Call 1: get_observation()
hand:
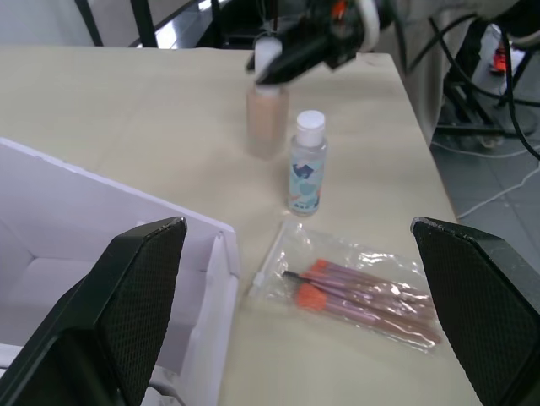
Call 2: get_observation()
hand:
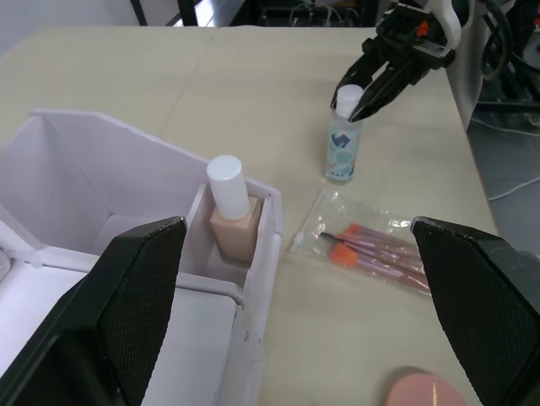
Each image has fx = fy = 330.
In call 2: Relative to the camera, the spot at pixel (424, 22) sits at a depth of 28.3 cm.
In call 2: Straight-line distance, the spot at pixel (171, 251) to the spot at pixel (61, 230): 22.5 cm.
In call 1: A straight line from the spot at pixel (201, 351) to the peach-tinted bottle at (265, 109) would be 23.8 cm long.
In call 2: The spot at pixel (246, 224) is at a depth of 24.5 cm.
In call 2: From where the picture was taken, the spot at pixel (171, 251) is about 8.8 cm away.
